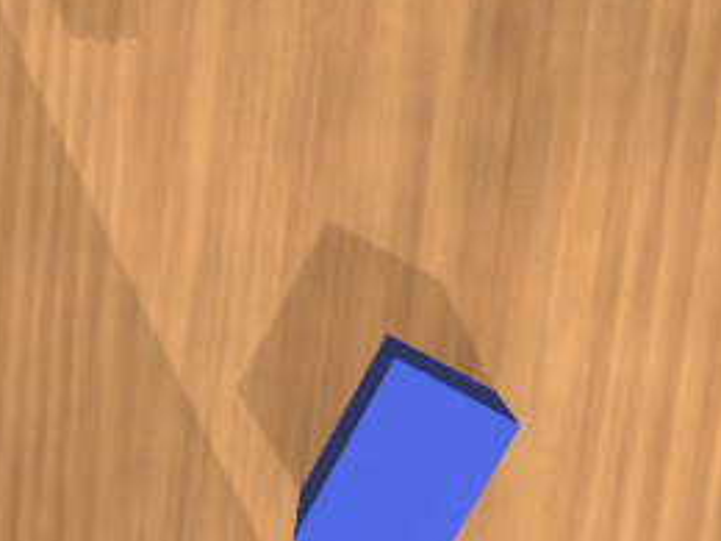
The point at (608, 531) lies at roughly 0.269 m from the camera.
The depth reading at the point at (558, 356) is 0.265 m.
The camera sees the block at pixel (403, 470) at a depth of 0.228 m.
